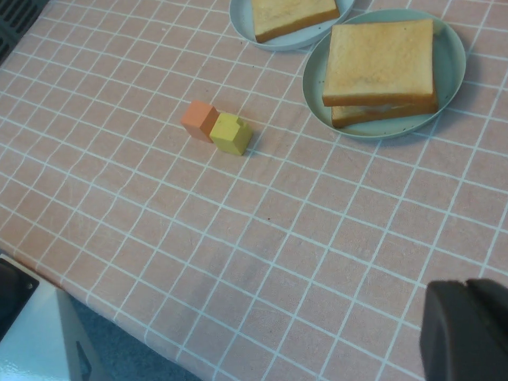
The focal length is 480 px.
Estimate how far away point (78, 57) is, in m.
0.814
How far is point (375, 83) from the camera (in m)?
0.534
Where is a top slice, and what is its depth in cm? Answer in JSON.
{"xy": [380, 63], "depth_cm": 54.7}
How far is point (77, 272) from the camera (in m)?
0.605
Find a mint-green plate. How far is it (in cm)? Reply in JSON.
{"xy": [389, 128], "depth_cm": 55.9}
